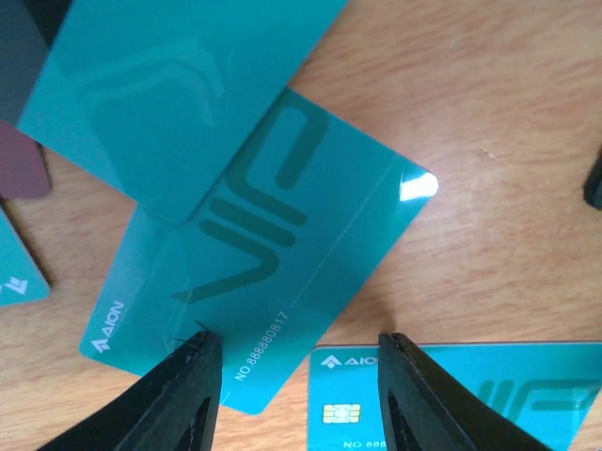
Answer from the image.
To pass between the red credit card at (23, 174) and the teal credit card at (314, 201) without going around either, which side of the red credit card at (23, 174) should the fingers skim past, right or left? right
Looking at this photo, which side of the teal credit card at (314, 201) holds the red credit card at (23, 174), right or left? left
